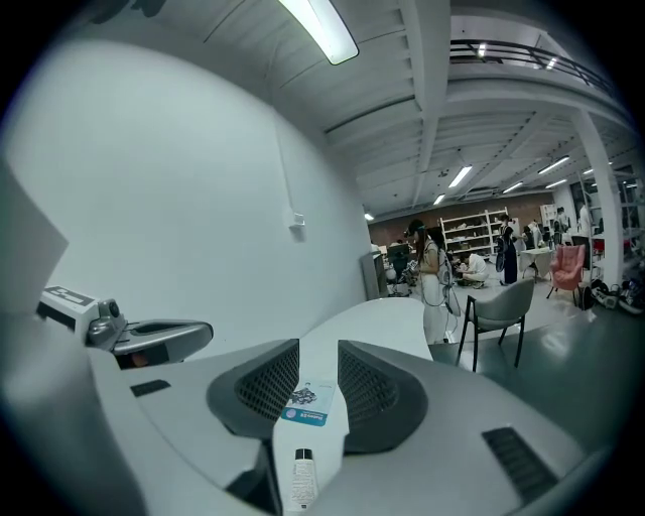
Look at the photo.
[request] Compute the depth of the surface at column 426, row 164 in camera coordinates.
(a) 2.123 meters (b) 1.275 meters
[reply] a
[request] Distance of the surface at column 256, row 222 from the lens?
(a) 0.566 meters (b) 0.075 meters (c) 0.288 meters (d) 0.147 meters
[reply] a
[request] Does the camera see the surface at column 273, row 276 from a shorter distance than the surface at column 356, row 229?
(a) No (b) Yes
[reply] b
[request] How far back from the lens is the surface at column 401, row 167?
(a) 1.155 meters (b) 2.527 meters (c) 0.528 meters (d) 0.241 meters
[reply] b
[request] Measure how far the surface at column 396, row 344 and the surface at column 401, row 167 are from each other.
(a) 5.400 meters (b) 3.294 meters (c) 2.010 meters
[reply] b
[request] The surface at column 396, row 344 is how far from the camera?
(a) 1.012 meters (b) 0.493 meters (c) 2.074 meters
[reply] b
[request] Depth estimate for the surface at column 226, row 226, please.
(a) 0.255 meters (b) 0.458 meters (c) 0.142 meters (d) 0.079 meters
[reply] b
